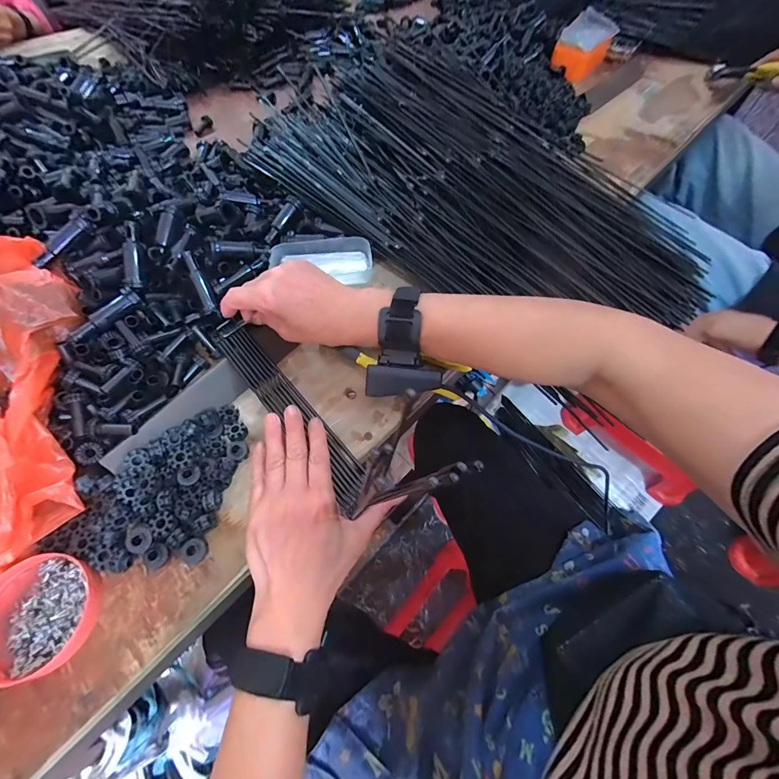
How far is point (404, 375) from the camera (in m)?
0.329
